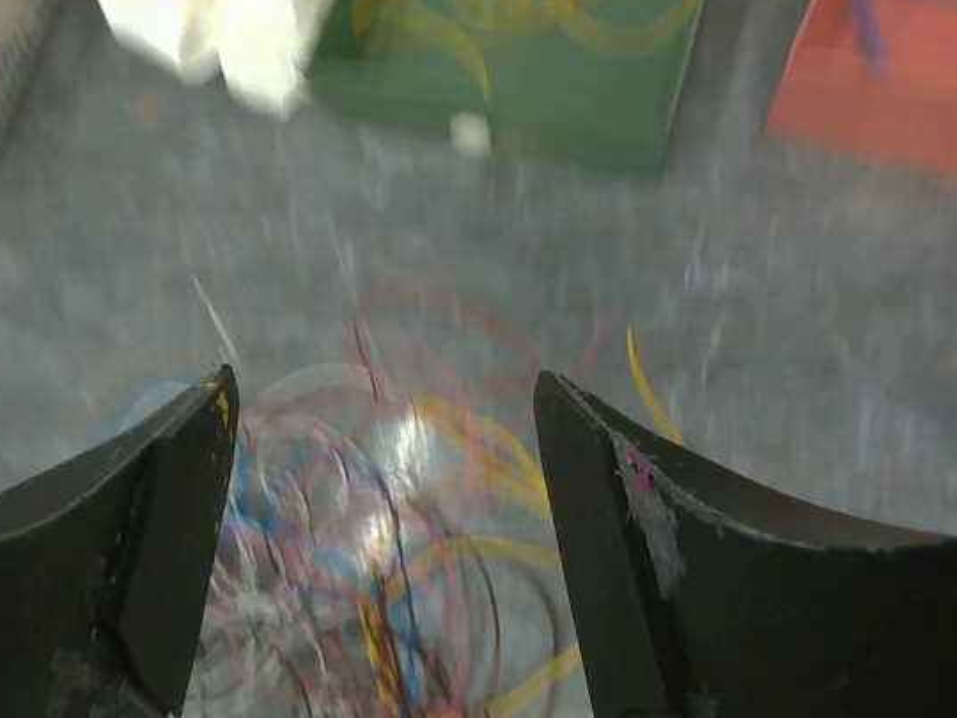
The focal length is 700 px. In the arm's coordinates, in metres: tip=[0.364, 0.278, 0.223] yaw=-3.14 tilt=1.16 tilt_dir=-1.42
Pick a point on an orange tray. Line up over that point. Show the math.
Orange tray: at (901, 110)
Spot straight below the gripper: (520, 443)
Error right in the picture ≈ 0.168 m
Error up in the picture ≈ 0.127 m
Picture right, in the arm's axes = (cos(yaw), sin(yaw)) = (cos(-3.14), sin(-3.14)) = (-1.000, -0.002)
Picture up, in the arm's axes = (-sin(yaw), cos(yaw)) = (0.002, -1.000)
Move = error right × picture right + error up × picture up = 0.168 × (-1.000, -0.002) + 0.127 × (0.002, -1.000) = (-0.168, -0.127) m
Goal = tip + move = (0.364, 0.278) + (-0.168, -0.127) = (0.196, 0.151) m
Length of the move = √((-0.168)² + (-0.127)²) = 0.211 m
Lined up already (within 0.02 m)? 0.211 ≥ 0.02, so no
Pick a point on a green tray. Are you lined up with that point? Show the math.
Green tray: at (573, 119)
Spot straight below the gripper: (520, 443)
Error right in the picture ≈ 0.039 m
Error up in the picture ≈ 0.138 m
Picture right, in the arm's axes = (cos(yaw), sin(yaw)) = (cos(-3.14), sin(-3.14)) = (-1.000, -0.002)
Picture up, in the arm's axes = (-sin(yaw), cos(yaw)) = (0.002, -1.000)
Move = error right × picture right + error up × picture up = 0.039 × (-1.000, -0.002) + 0.138 × (0.002, -1.000) = (-0.039, -0.138) m
Goal = tip + move = (0.364, 0.278) + (-0.039, -0.138) = (0.325, 0.140) m
Length of the move = √((-0.039)² + (-0.138)²) = 0.143 m
Lined up (within 0.02 m)? 0.143 ≥ 0.02, so no
